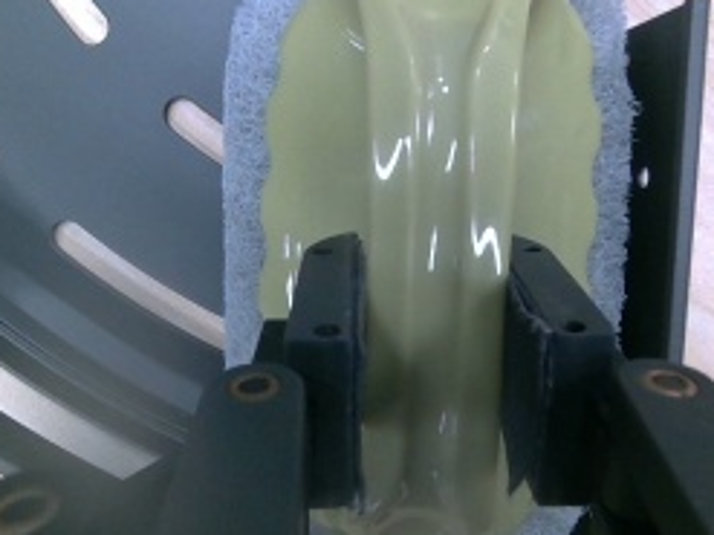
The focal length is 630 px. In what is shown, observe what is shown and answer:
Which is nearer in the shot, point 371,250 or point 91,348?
point 371,250

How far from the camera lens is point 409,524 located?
92mm

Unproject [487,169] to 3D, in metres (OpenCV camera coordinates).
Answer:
(0.018, -0.014, 0.087)

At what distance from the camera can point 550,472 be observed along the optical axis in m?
0.079

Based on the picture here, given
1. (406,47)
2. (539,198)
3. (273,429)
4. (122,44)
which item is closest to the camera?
(273,429)

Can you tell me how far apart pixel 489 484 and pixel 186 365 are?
9.1 cm

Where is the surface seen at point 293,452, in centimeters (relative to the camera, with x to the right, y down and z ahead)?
(-0.6, 1.8, 6.1)

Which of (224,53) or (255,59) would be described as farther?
(224,53)

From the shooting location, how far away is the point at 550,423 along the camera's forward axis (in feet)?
0.254

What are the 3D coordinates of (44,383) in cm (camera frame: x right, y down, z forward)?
(-7.8, 2.9, 15.9)

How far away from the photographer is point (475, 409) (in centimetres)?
8.9

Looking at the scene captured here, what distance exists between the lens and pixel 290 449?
62 millimetres

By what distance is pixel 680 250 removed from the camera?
11.3cm

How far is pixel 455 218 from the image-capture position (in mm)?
87

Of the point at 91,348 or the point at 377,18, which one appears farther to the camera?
the point at 91,348

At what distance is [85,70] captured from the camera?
144 mm

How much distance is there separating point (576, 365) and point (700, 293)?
0.322 feet

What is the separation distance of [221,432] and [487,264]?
4.3 cm

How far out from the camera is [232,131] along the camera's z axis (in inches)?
5.01

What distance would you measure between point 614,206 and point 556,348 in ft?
0.187

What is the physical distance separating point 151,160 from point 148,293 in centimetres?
3.2

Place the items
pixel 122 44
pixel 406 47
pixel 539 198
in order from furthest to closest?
1. pixel 122 44
2. pixel 539 198
3. pixel 406 47

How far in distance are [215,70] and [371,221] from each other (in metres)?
0.075
